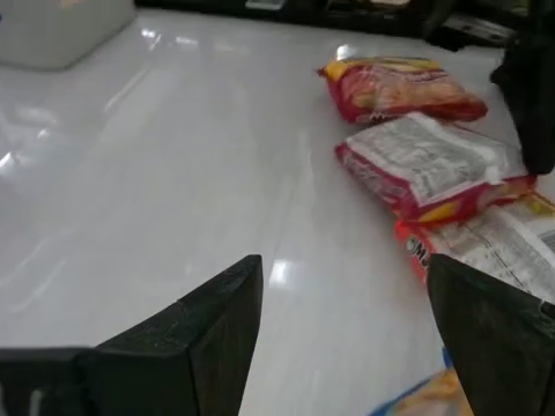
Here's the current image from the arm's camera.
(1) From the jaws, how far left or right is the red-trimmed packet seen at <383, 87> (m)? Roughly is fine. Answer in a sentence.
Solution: The arm's lateral step to align the jaws with the red-trimmed packet seen at <383, 87> is 0.05 m right.
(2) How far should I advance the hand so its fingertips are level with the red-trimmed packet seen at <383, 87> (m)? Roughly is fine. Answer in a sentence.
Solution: In the gripper's forward direction, the gap from the tips to the red-trimmed packet seen at <383, 87> measures 0.24 m.
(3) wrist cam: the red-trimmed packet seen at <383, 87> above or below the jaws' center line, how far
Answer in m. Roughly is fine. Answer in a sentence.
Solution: The up/down move of the end effector in its own frame that lines it up with the red-trimmed packet seen at <383, 87> is 0.05 m up.
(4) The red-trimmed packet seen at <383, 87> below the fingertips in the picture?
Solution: No.
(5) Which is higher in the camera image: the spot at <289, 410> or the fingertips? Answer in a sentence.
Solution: The fingertips are higher in the camera image.
